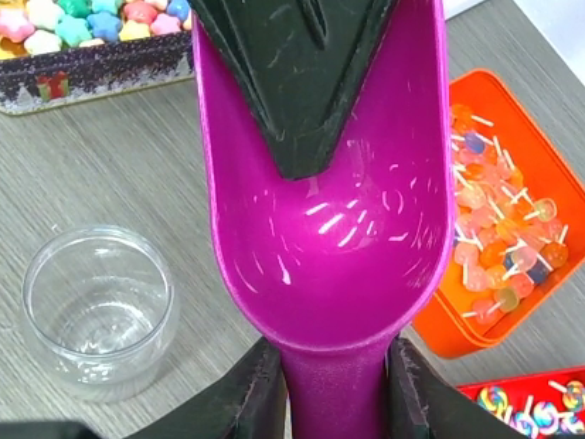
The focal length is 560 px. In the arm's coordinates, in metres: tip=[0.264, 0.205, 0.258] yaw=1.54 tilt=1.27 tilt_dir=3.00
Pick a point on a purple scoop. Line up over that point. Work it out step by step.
Purple scoop: at (333, 257)
Spot straight below the gripper: (338, 352)
Offset right in the picture ≈ -0.004 m
Offset up in the picture ≈ 0.026 m
Picture right, in the arm's axes = (cos(yaw), sin(yaw)) = (cos(1.54), sin(1.54)) = (0.031, 1.000)
Picture up, in the arm's axes = (-sin(yaw), cos(yaw)) = (-1.000, 0.031)
Move = offset right * picture right + offset up * picture up = -0.004 * (0.031, 1.000) + 0.026 * (-1.000, 0.031) = (-0.026, -0.003) m
New position = tip + move = (0.264, 0.205) + (-0.026, -0.003) = (0.238, 0.202) m
Length of the move = sqrt((-0.026)^2 + (-0.003)^2) = 0.026 m
Lined up before the move (within 0.02 m)? 0.026 >= 0.02, so no
